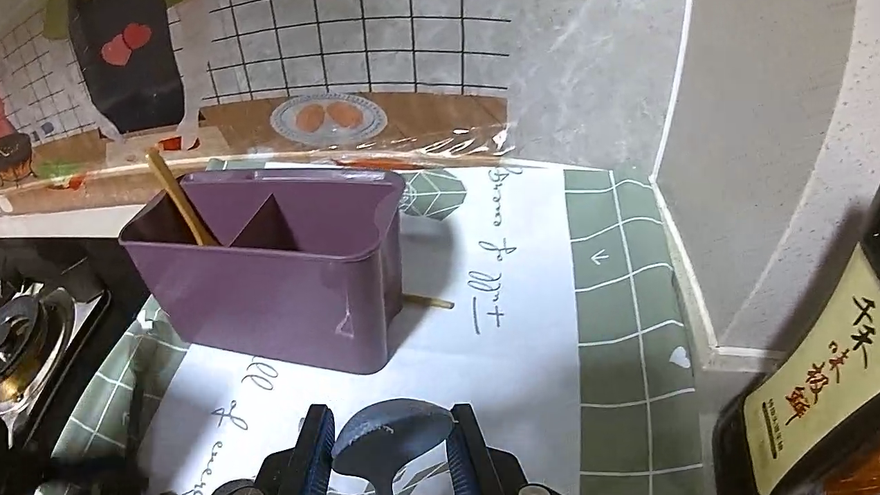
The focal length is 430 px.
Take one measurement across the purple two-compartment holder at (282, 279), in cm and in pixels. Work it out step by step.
Physical size: about 13.5 cm
Edges: (256, 355), (265, 169)
Size in pixels = sqrt((265 - 256)^2 + (355 - 169)^2) = 186 px
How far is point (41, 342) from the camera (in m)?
0.309
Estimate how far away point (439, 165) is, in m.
0.358
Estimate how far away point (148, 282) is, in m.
0.272
